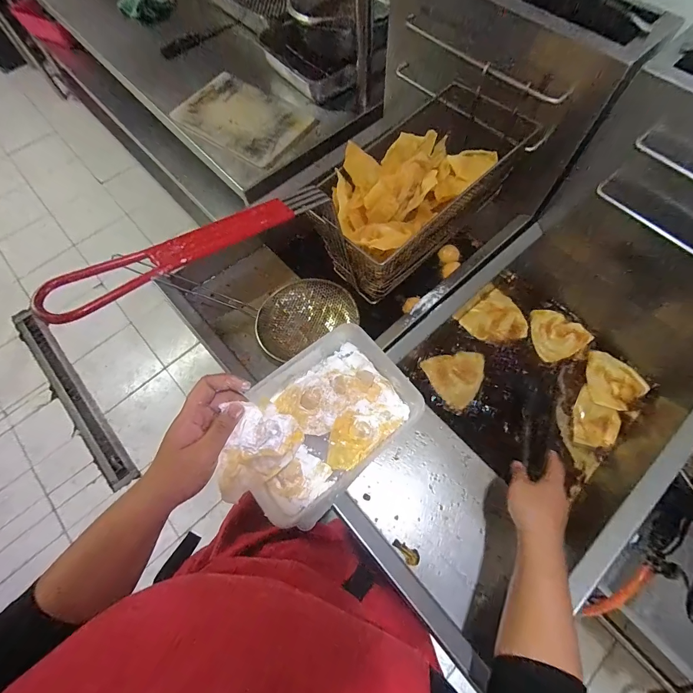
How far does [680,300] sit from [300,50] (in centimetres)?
92.5

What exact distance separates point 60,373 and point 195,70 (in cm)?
126.2

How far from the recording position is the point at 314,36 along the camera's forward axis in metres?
0.75

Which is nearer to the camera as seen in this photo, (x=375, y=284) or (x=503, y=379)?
(x=375, y=284)

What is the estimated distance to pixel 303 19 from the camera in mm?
742

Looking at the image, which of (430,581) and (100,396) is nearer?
(430,581)

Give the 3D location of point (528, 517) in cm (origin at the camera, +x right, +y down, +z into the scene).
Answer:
(21.9, 20.6, 40.9)

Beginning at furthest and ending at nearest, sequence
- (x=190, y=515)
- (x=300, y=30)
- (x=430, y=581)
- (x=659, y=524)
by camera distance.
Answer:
(x=190, y=515) > (x=300, y=30) > (x=659, y=524) > (x=430, y=581)

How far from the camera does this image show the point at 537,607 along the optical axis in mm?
356

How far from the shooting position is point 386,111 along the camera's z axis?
29.18 inches

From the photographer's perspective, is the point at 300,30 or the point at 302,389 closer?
the point at 302,389

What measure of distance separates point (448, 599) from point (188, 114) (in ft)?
3.54

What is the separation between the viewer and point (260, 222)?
32.9cm

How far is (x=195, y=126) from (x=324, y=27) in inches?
13.99

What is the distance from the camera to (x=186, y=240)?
0.30 m

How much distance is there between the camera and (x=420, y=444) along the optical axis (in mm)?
571

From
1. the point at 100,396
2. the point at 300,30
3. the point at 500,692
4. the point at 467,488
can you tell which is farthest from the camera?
the point at 100,396

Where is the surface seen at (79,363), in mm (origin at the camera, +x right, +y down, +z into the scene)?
(-1122, 73, 1426)

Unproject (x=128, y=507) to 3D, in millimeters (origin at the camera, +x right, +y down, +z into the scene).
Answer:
(-198, 146, 309)

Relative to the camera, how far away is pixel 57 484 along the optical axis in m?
1.29

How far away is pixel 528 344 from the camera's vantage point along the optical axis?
685 millimetres

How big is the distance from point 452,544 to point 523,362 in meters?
0.37

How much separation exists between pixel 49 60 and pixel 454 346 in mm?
2726
